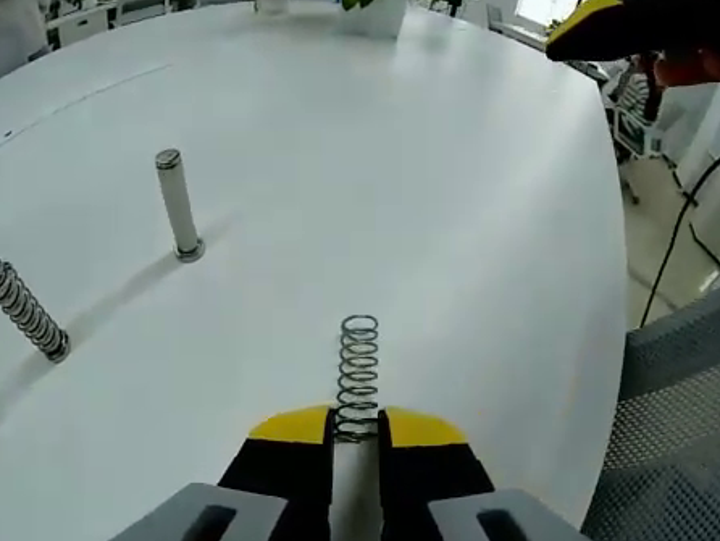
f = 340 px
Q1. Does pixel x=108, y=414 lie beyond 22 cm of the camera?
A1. no

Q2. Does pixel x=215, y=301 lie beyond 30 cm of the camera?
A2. no

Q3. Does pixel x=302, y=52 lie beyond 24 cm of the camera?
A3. yes

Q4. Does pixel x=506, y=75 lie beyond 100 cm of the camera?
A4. no

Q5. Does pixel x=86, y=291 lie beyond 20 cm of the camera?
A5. no

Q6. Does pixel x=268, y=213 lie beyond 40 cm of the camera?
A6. no

